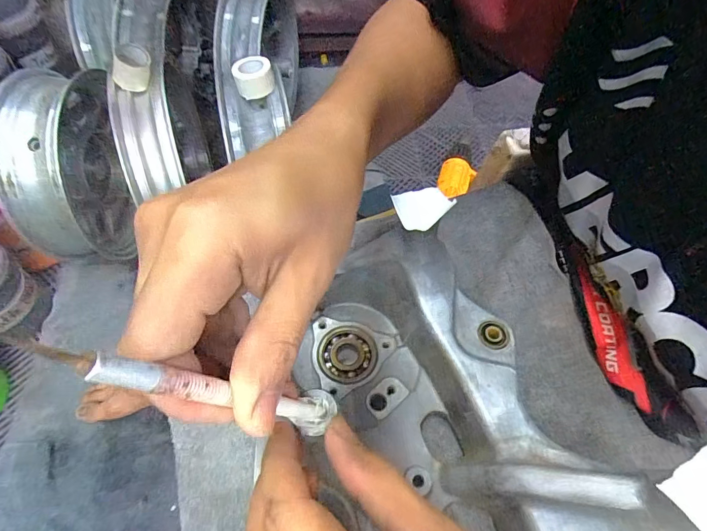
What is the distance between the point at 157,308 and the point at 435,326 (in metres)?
0.202

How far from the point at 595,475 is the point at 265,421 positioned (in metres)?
0.175

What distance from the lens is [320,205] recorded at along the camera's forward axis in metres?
0.147

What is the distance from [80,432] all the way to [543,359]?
29.19 inches

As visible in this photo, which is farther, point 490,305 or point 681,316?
point 490,305

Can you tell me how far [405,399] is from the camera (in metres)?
0.299

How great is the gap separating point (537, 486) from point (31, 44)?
3.682 feet

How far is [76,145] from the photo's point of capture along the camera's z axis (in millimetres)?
730

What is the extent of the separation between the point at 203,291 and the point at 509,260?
0.301m

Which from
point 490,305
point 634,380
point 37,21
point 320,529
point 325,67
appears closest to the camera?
point 320,529

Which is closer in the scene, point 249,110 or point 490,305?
point 490,305

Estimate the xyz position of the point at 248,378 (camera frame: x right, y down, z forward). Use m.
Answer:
(-0.036, 0.038, 0.135)

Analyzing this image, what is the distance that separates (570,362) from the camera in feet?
1.082

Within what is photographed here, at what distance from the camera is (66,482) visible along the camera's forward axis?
0.635 metres

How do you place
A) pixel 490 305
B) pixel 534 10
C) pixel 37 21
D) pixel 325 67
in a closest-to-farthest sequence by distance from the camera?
pixel 534 10 → pixel 490 305 → pixel 37 21 → pixel 325 67

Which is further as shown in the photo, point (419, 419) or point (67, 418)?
point (67, 418)

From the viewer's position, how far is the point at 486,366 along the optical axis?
0.869 ft

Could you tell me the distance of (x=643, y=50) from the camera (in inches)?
8.20

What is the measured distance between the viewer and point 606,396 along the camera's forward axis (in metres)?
0.306

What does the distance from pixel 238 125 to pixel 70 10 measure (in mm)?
549

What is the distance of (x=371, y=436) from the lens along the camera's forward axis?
0.930 feet

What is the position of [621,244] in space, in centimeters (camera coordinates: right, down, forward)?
(17.6, -1.4, 26.2)

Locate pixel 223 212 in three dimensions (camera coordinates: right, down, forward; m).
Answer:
(-0.041, -0.017, 0.126)
